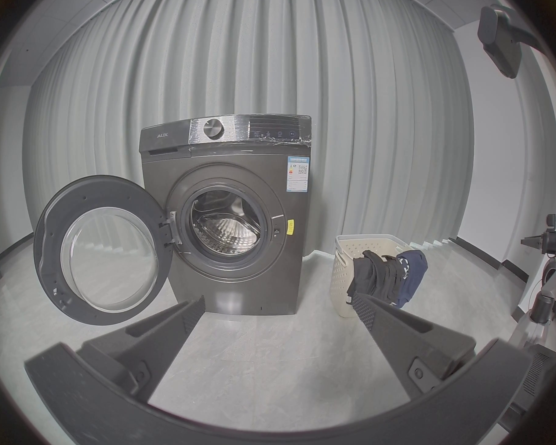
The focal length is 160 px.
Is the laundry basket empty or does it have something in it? The basket has dark clothes in it, some hanging over the edge.
Is the point at (290, 308) nearer to the camera than the point at (356, 156), or the other way round? point at (290, 308)
Depth comparison between the washer at (239, 215) and the point at (328, 344): which is farther? washer at (239, 215)
What's the depth of the point at (272, 350) in this frame (metres)? Leave out the unit. 0.56
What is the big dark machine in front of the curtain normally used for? Washing clothes
Give me the range from the camera to the point at (199, 273). In metres, please. Leave out the unit. 0.60
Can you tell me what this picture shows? A wide-angle view shows a dark front-loading washing machine with its round door open, next to a light-coloured basket of dark clothes in front of a pale curtain, with gripper jaws in the foreground.
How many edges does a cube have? Twelve edges
